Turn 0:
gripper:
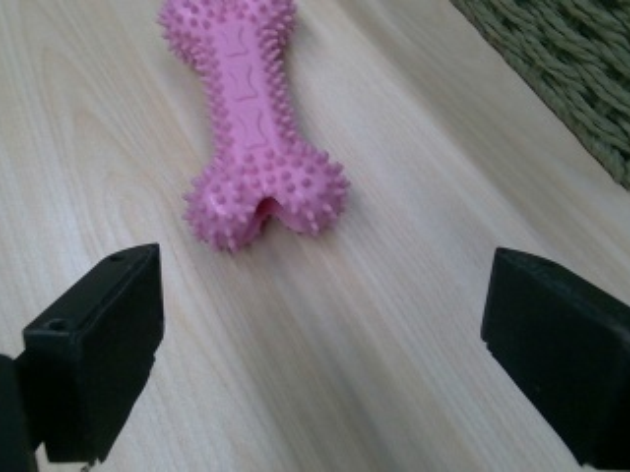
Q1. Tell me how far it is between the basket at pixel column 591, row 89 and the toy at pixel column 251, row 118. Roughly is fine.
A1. Approximately 125 mm.

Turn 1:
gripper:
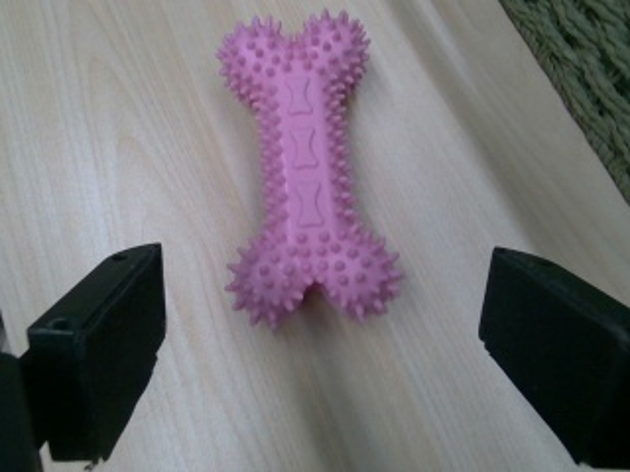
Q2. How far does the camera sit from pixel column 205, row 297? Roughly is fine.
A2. Approximately 163 mm.

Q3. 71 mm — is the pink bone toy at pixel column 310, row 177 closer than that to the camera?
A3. No.

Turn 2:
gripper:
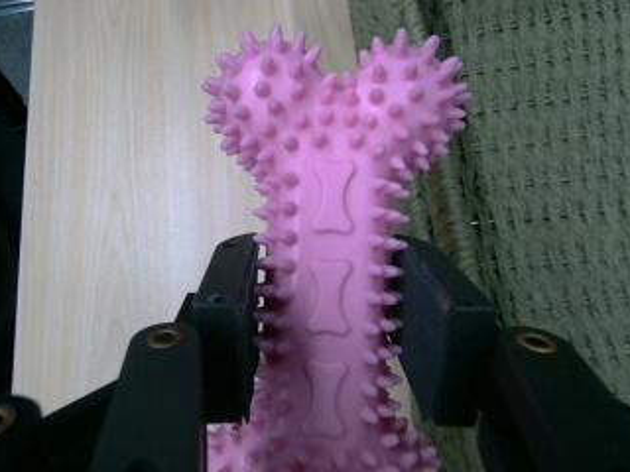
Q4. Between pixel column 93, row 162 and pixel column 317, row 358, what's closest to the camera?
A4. Pixel column 317, row 358.

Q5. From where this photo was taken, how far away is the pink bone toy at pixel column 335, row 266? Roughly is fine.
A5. Approximately 73 mm.

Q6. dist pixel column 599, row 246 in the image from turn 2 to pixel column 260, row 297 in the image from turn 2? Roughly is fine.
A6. Approximately 241 mm.

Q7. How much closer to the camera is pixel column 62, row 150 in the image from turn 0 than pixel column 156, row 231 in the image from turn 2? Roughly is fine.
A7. 94 mm.

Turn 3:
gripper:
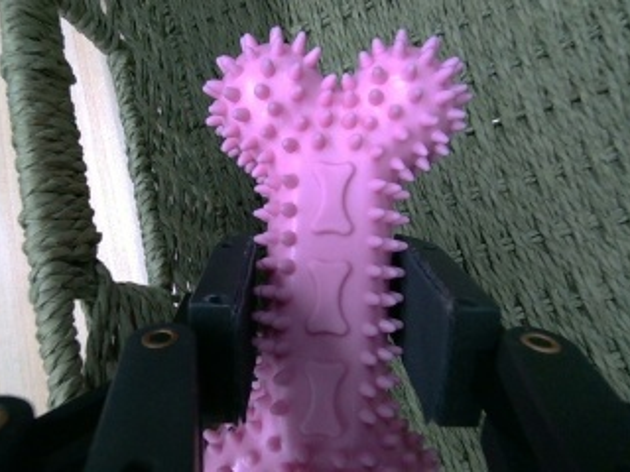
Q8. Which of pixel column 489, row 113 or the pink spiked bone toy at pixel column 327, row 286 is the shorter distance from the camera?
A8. The pink spiked bone toy at pixel column 327, row 286.

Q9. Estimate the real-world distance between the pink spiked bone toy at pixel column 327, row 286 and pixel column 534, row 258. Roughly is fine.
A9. Approximately 133 mm.

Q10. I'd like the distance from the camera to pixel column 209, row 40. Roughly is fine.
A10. Approximately 211 mm.

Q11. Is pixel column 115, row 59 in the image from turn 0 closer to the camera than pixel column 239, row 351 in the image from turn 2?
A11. No.

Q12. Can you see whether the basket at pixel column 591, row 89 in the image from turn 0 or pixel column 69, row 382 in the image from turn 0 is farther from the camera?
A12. The basket at pixel column 591, row 89 in the image from turn 0.

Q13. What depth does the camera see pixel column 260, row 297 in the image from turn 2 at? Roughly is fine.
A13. Approximately 81 mm.

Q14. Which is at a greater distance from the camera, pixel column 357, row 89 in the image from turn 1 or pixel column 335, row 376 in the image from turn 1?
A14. Pixel column 357, row 89 in the image from turn 1.

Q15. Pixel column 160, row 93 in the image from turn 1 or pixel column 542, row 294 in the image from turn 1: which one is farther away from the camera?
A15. Pixel column 160, row 93 in the image from turn 1.

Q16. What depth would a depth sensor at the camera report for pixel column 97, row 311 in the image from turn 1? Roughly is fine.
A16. Approximately 67 mm.

